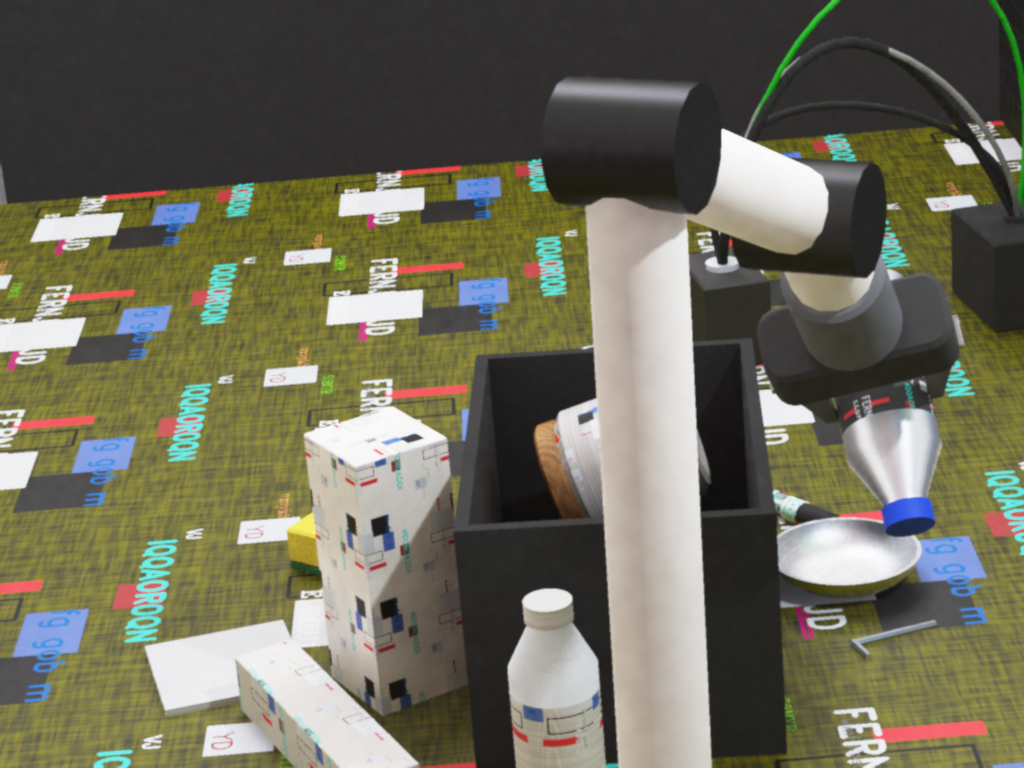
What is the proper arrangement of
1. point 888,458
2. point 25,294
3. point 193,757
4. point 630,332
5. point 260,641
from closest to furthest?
point 630,332
point 888,458
point 193,757
point 260,641
point 25,294

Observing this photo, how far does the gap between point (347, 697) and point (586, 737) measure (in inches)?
7.53

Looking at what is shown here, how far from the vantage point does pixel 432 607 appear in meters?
1.763

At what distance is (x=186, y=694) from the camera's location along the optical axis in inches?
71.13

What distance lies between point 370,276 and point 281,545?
0.613m

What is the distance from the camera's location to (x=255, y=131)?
15.032ft

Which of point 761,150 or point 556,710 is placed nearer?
point 761,150

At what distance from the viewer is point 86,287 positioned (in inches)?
103.74

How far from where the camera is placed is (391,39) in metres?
4.498

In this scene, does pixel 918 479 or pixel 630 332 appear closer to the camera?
pixel 630 332

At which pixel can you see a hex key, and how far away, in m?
(888, 635), 1.811 m

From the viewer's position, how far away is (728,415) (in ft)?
6.258

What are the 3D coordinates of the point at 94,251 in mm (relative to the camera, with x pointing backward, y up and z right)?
(-2740, 138, -436)

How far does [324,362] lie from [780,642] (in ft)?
2.736

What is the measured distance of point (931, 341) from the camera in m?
1.465

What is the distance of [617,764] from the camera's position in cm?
168.4

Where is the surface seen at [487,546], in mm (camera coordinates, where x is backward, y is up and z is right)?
(-1631, -101, -15)

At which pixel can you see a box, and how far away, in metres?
(387, 558), 1.732 metres

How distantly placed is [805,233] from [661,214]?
0.151m
